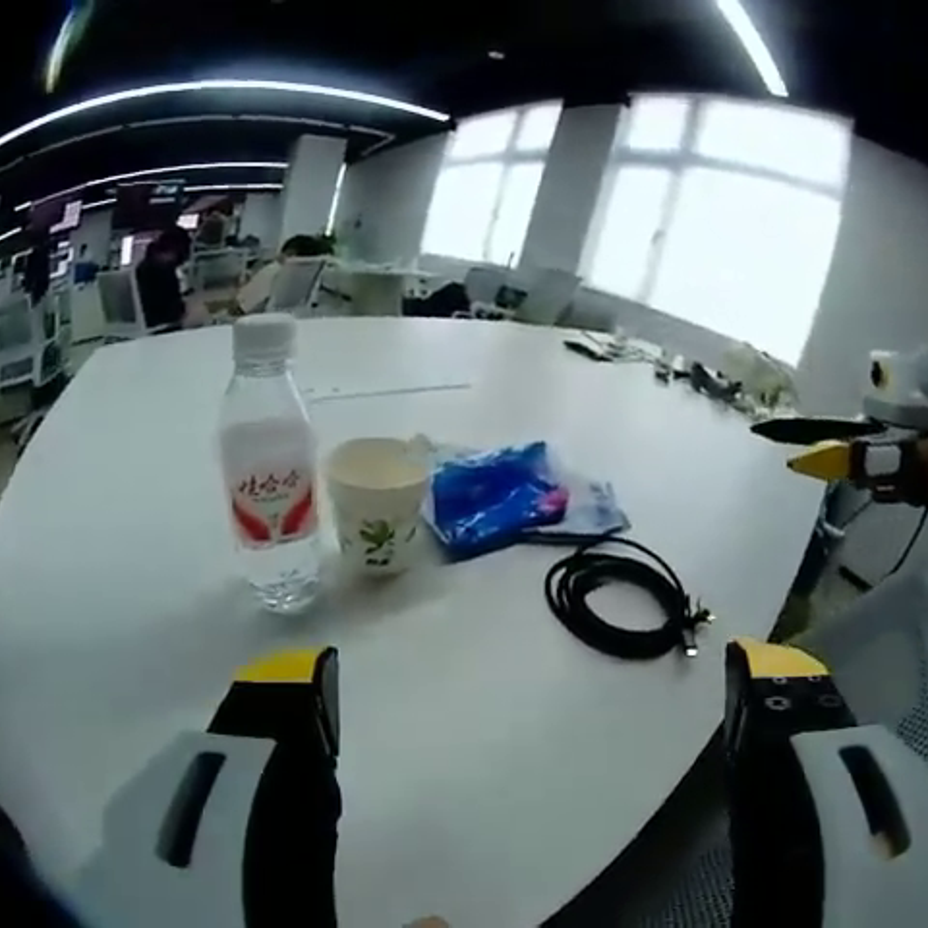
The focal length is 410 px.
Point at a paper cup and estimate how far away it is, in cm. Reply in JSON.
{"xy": [374, 503], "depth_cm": 23.6}
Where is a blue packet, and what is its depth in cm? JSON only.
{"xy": [499, 495], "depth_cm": 36.1}
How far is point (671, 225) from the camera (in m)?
2.229
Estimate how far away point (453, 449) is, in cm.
43.9
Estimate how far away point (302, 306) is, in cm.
198.5
